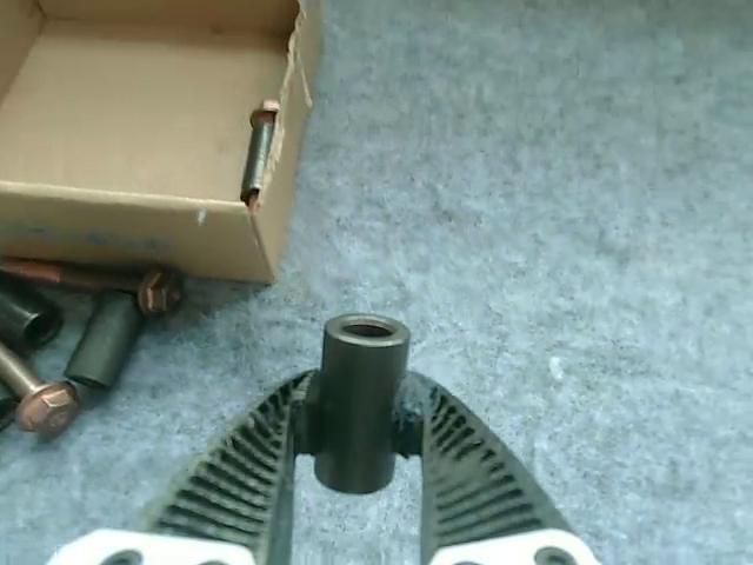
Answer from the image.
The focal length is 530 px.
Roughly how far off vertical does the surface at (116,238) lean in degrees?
1°
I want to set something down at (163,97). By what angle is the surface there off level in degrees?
1°
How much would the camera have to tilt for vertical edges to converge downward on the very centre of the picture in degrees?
26°
